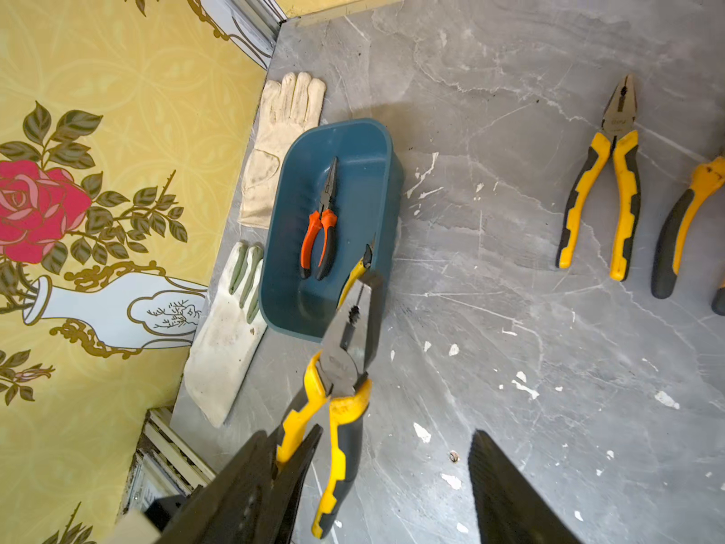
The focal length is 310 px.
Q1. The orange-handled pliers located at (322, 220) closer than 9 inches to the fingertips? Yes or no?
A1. No.

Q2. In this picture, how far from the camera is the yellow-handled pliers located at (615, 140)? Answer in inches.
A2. 10.8

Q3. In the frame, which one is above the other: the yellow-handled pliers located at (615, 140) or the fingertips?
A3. The yellow-handled pliers located at (615, 140).

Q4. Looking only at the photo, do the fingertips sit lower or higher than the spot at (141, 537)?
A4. Higher.

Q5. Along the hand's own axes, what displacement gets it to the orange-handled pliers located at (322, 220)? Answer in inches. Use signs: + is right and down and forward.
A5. -2.2, 1.3, 13.0

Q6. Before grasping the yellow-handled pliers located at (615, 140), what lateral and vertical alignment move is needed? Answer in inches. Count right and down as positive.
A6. 8.8, -2.6

